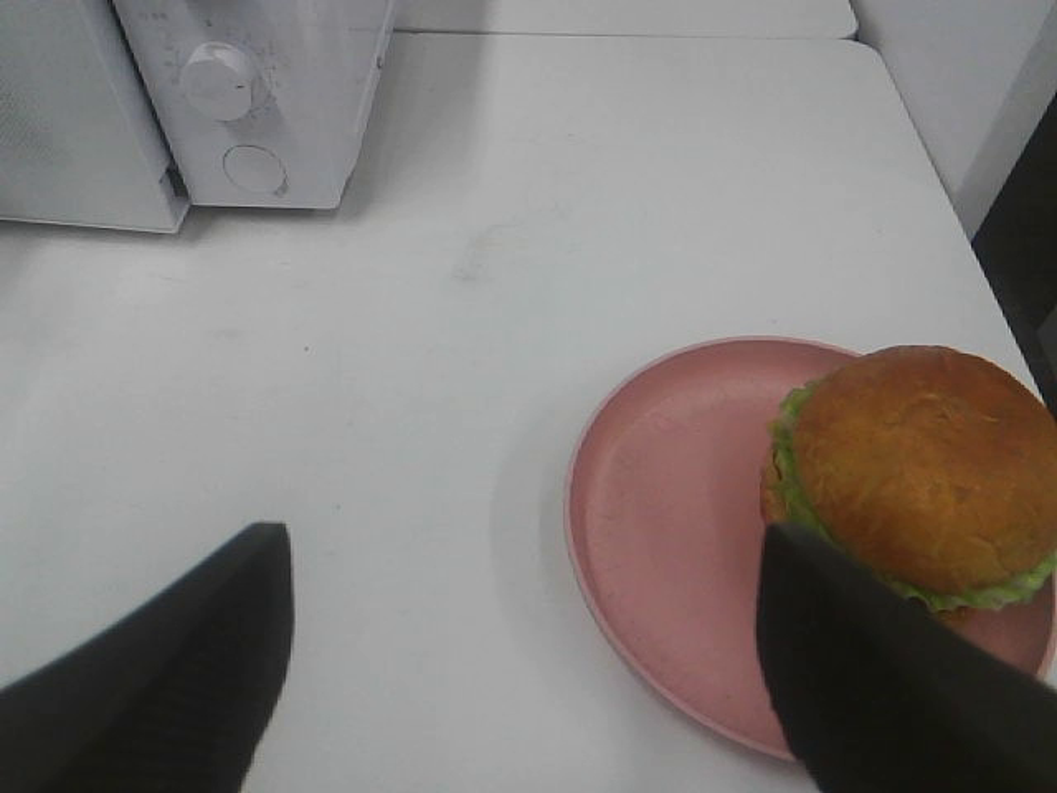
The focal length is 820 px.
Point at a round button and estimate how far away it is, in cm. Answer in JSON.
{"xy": [255, 169], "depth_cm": 49.3}
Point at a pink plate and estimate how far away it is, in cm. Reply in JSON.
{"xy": [666, 524], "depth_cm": 37.9}
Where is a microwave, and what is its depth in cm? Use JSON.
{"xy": [149, 108], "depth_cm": 47.1}
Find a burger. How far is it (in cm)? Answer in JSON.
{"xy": [915, 455], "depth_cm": 28.0}
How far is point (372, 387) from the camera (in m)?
0.443
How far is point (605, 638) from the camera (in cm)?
35.3
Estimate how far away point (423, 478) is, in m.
0.406
